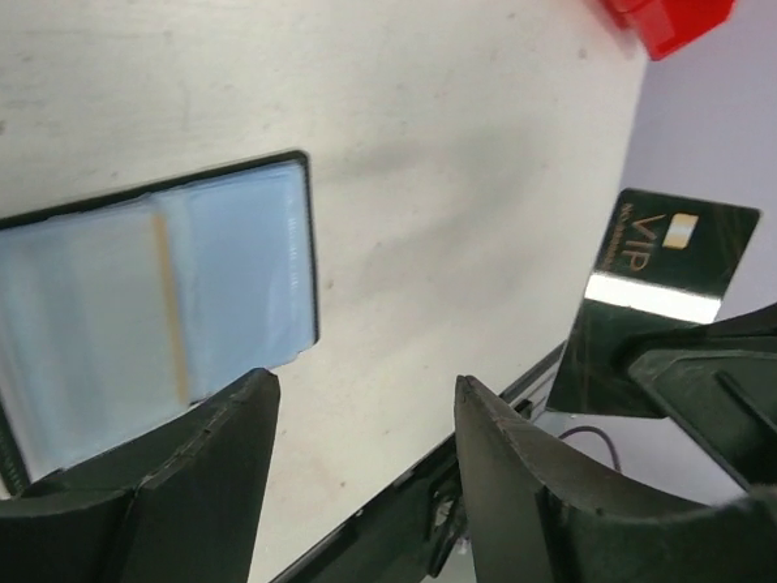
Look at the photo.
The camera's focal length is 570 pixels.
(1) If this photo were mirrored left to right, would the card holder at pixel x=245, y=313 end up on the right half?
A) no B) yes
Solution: B) yes
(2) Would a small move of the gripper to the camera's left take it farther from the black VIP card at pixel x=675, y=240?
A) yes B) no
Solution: A) yes
